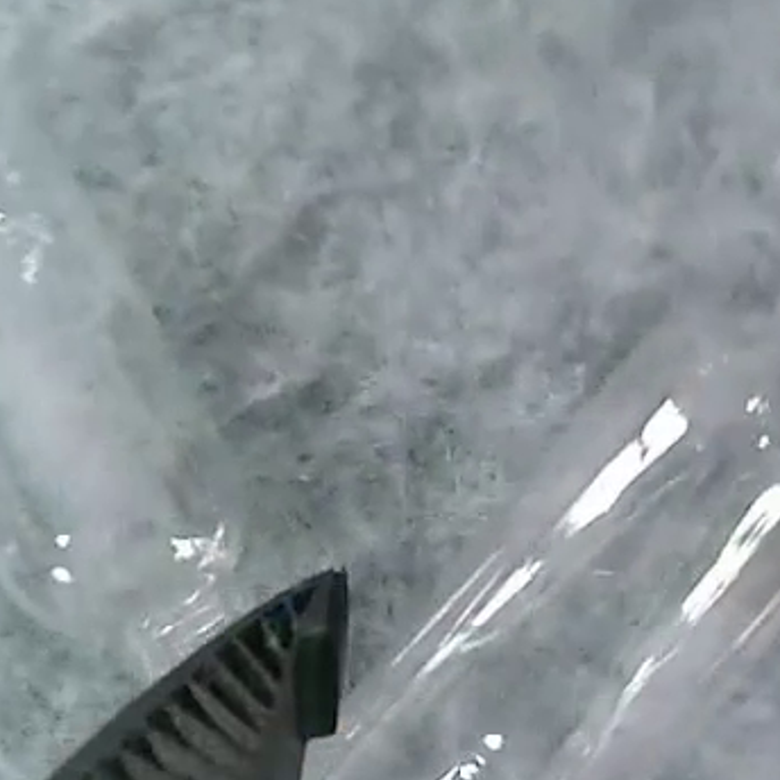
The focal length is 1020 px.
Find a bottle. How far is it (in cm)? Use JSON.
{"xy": [717, 484], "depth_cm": 16.5}
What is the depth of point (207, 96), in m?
0.20
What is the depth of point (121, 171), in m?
0.20
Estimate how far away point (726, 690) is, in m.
0.16
